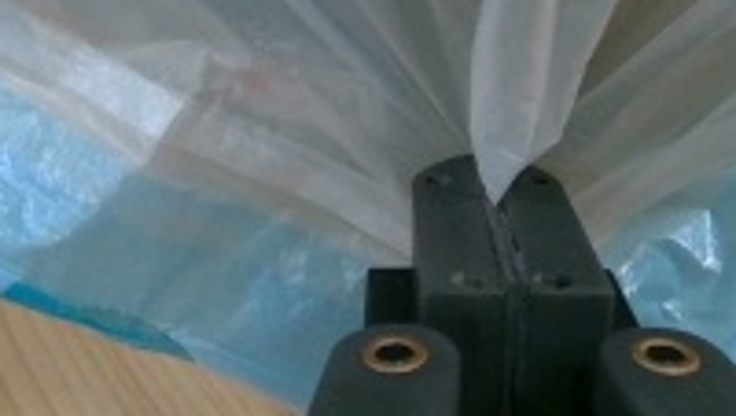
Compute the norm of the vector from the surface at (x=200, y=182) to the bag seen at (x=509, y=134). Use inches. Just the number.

2.3

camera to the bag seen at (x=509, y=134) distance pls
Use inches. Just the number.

4.5

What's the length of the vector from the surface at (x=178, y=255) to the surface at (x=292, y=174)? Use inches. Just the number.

1.2

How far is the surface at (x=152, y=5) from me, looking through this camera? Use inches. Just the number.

5.0

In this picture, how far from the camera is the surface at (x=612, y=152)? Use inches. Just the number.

4.9

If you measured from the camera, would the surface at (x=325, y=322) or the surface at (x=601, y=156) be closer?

surface at (x=601, y=156)

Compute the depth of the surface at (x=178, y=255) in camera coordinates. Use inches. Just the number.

6.0

